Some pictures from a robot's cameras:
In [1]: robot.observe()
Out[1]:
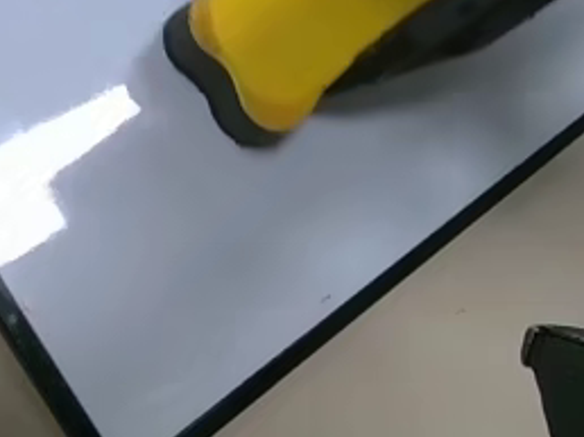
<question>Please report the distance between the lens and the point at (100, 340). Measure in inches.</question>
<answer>7.1 inches</answer>
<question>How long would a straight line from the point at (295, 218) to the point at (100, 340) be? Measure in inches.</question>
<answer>2.3 inches</answer>
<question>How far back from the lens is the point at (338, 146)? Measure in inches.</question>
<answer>9.0 inches</answer>
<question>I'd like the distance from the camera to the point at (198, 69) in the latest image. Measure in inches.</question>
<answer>8.1 inches</answer>
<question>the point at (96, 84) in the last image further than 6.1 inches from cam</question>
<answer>yes</answer>
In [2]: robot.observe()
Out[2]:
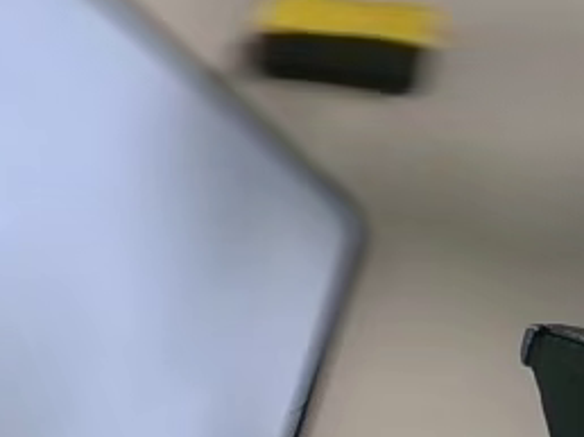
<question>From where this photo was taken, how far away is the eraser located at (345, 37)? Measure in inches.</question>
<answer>14.5 inches</answer>
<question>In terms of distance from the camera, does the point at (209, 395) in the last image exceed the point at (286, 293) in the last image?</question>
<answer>no</answer>
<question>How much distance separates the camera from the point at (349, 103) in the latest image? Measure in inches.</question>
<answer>14.0 inches</answer>
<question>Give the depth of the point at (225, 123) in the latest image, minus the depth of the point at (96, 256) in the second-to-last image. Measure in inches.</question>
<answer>3.1 inches</answer>
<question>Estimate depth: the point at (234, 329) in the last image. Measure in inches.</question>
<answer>8.8 inches</answer>
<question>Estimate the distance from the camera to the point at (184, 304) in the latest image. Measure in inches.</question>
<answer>8.6 inches</answer>
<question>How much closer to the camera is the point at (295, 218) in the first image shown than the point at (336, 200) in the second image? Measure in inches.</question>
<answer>2.5 inches</answer>
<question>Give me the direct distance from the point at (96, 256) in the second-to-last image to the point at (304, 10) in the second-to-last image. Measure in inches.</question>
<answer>3.0 inches</answer>
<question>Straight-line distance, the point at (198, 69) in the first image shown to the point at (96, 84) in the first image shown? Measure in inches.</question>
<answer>1.0 inches</answer>
